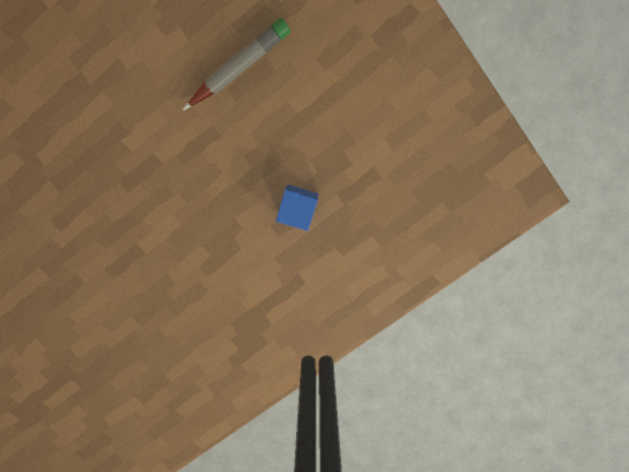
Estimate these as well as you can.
The depth at the marker near (241, 61) is 15 inches.
The depth at the cube near (297, 208) is 16 inches.
The depth at the spot at pixel (417, 134) is 16 inches.
The depth at the spot at pixel (543, 6) is 49 inches.
